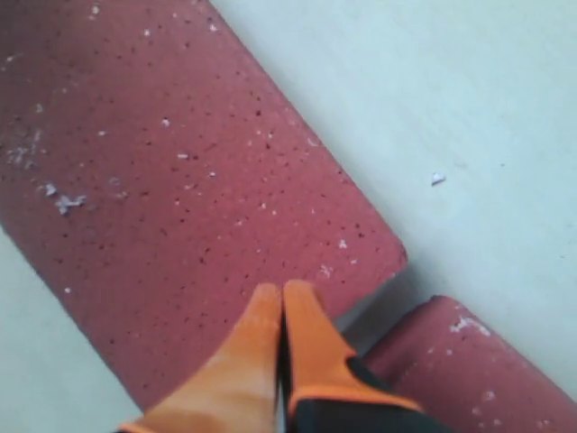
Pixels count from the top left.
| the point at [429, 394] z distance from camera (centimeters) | 16 |
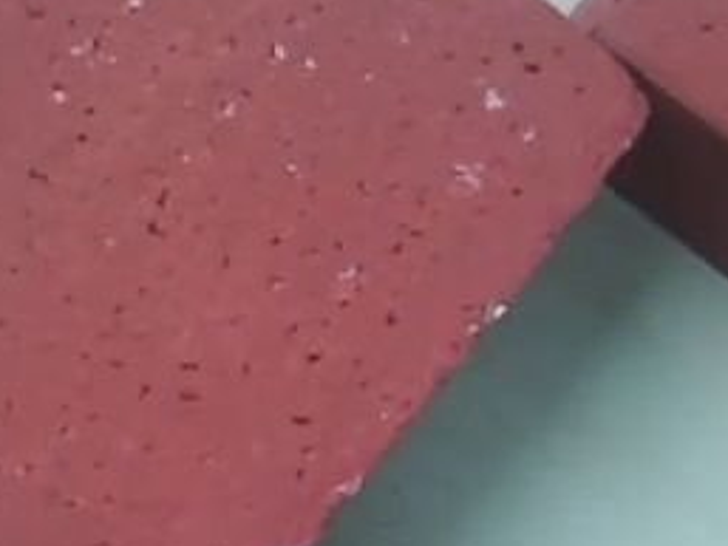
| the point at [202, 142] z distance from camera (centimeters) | 20 |
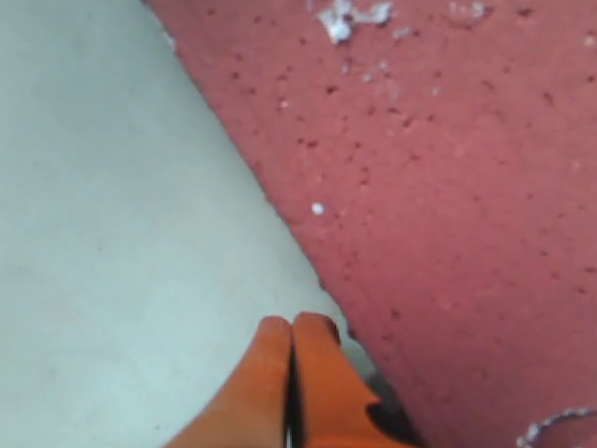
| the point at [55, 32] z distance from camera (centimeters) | 14 |
